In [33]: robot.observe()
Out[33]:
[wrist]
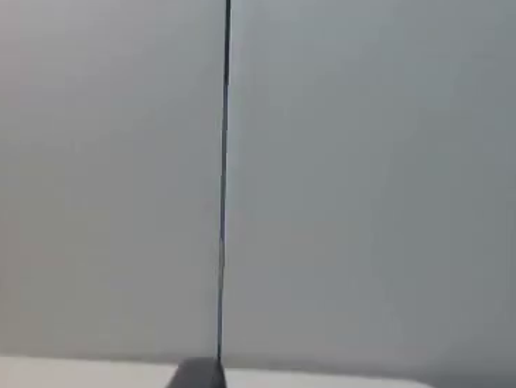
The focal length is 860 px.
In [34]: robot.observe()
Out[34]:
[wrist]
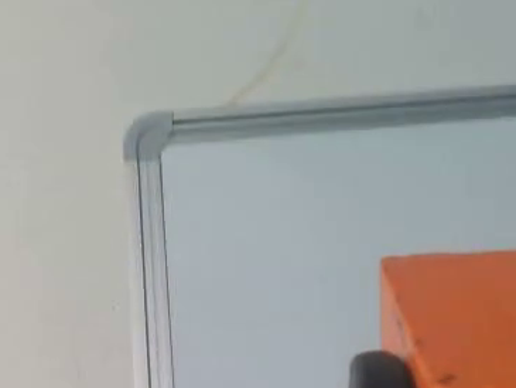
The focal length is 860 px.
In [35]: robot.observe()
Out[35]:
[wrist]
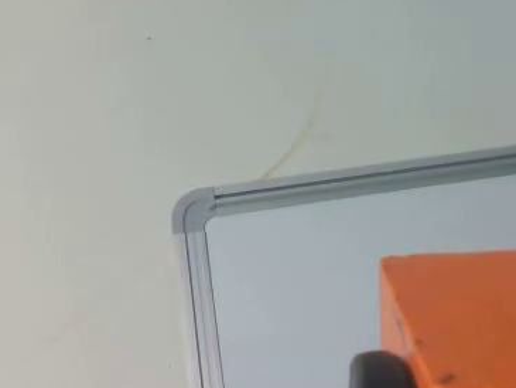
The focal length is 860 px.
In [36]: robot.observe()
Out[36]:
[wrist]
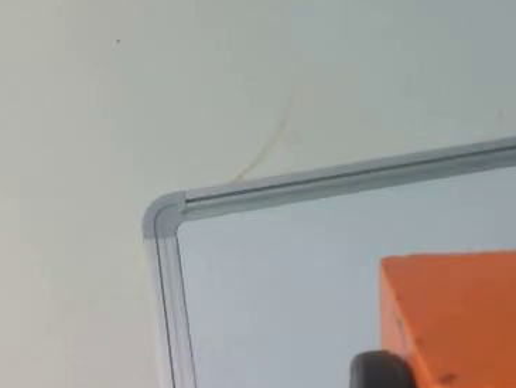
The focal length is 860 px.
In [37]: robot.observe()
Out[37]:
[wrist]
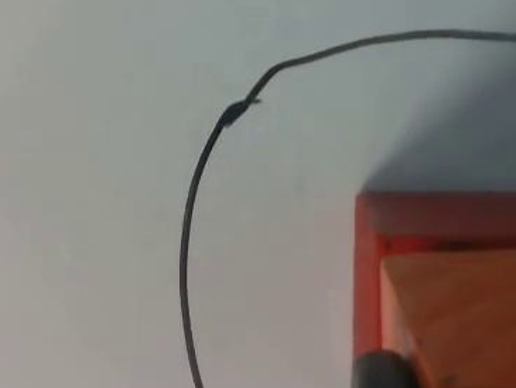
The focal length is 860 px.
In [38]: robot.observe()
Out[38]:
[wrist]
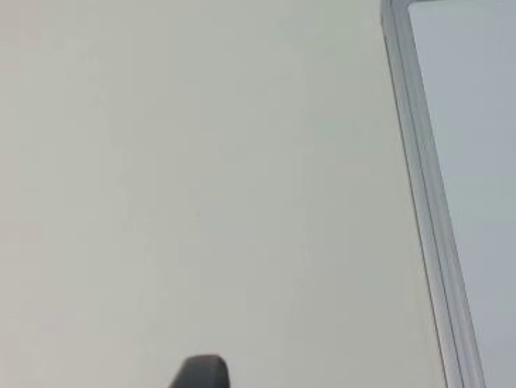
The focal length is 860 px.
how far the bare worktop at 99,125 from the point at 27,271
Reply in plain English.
I get 0.109 m.
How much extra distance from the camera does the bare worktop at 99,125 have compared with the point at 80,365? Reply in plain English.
It's 0.101 m farther away.
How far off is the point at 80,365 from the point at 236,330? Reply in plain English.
About 0.079 m apart.
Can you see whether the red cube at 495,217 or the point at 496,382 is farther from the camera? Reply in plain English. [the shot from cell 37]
I'd go with the red cube at 495,217.
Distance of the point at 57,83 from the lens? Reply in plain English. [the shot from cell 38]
It's about 0.566 m away.
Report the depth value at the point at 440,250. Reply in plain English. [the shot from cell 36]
The point at 440,250 sits about 0.456 m away.
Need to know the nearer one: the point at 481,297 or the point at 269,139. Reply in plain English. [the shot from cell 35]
The point at 481,297 is closer to the camera.
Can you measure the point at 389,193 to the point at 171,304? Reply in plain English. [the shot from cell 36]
I'd say 0.132 m.
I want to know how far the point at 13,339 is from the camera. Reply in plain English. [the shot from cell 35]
The point at 13,339 sits about 0.454 m away.
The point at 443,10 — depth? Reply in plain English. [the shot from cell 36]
Maybe 0.532 m.
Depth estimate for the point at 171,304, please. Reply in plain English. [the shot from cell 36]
That's 0.450 m.
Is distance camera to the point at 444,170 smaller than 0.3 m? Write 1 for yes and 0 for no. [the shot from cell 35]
0
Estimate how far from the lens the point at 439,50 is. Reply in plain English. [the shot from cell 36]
I'd estimate 0.519 m.
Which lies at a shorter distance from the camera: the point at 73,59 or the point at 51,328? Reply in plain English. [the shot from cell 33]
The point at 73,59 is nearer the lens.
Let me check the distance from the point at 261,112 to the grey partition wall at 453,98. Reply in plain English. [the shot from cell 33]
Just about 0.154 m.
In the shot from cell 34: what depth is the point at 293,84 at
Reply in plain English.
Approximately 0.451 m.
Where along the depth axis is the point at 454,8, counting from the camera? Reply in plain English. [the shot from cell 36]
Depth: 0.533 m.
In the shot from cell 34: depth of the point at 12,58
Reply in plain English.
Close to 0.453 m.
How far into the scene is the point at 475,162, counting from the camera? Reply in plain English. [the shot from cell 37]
I'd say 0.211 m.
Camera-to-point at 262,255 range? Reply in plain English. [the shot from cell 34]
It's about 0.416 m away.
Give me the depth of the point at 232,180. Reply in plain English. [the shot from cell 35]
Somewhere near 0.492 m.
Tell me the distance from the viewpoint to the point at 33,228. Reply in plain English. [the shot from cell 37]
Around 0.221 m.
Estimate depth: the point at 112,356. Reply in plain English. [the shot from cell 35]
Approximately 0.449 m.
